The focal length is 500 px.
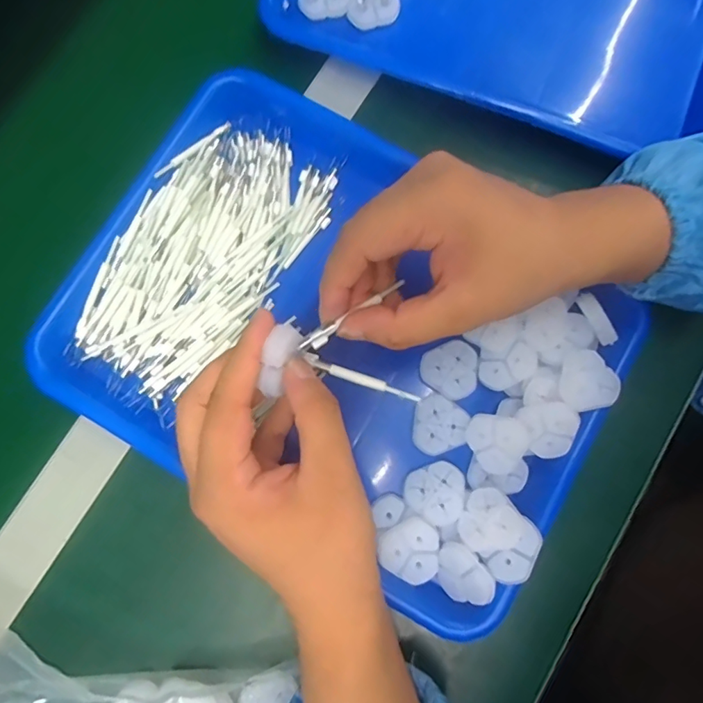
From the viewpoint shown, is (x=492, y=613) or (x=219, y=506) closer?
(x=219, y=506)

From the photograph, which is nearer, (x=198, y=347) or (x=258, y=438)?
(x=258, y=438)

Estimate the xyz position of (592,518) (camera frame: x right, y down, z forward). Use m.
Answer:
(0.163, 0.113, 0.338)

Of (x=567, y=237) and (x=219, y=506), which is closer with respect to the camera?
(x=219, y=506)

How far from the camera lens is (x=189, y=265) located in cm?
32.5

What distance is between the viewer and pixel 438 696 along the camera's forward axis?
265 millimetres

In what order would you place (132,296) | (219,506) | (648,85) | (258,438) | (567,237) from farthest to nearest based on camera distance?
(648,85) → (132,296) → (258,438) → (567,237) → (219,506)

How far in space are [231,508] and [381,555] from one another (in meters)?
0.119

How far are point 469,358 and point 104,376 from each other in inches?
9.32

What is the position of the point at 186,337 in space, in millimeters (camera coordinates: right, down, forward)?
(-105, -9, 318)

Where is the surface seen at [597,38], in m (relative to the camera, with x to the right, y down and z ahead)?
(0.184, -0.235, 0.375)

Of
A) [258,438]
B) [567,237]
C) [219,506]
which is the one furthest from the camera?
[258,438]

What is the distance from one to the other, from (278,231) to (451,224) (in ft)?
0.490

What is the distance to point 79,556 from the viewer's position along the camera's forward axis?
0.322 m

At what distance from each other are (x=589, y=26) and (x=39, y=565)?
548 mm

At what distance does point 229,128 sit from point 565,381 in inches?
10.95

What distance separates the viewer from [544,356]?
0.312 metres

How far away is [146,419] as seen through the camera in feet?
1.021

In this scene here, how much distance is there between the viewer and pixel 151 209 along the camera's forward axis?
32.2 centimetres

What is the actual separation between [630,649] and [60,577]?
363 millimetres

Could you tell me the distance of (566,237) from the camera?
0.251 m

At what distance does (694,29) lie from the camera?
0.374 m

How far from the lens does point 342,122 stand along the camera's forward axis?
0.334m
